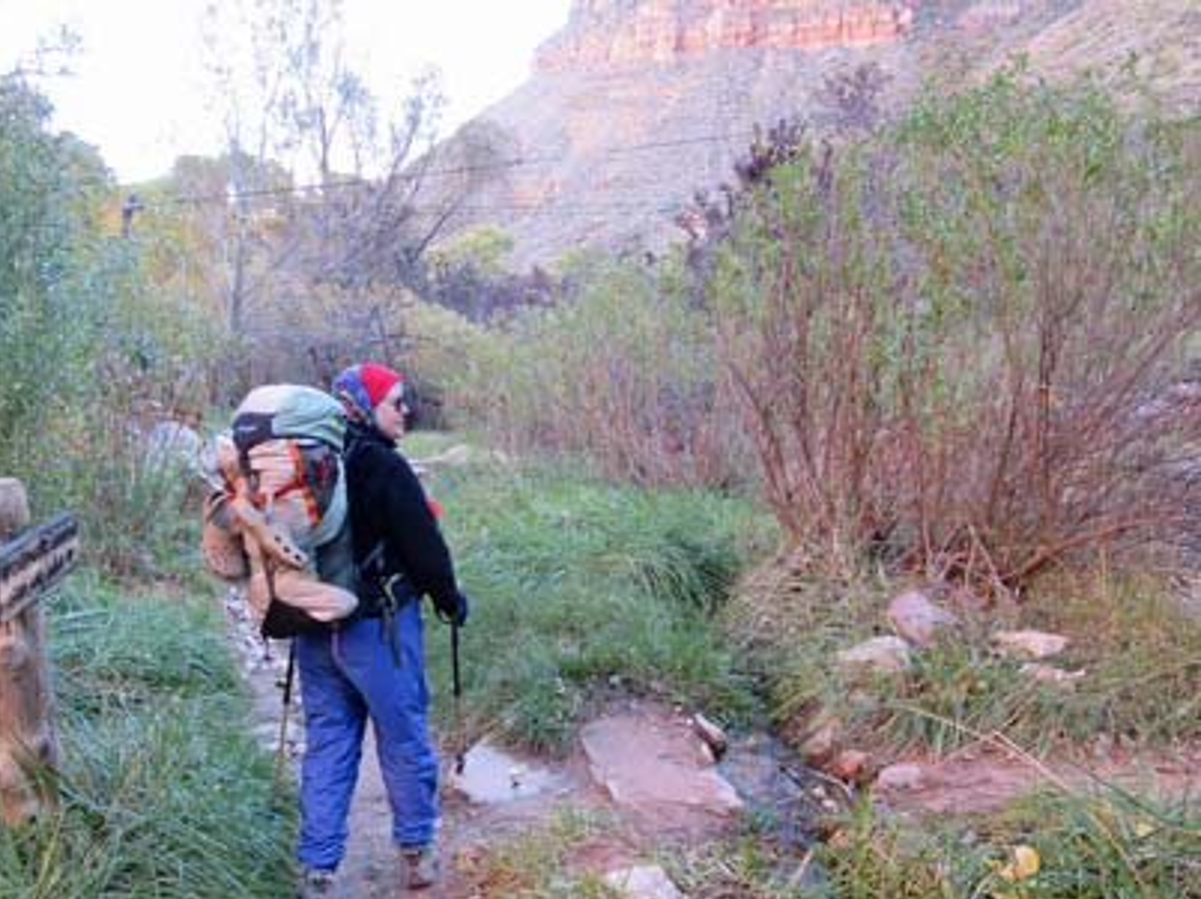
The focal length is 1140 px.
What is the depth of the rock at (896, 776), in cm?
453.9
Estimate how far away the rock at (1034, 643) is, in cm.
523.8
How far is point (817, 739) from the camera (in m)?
5.21
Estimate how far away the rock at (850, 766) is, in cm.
486.3
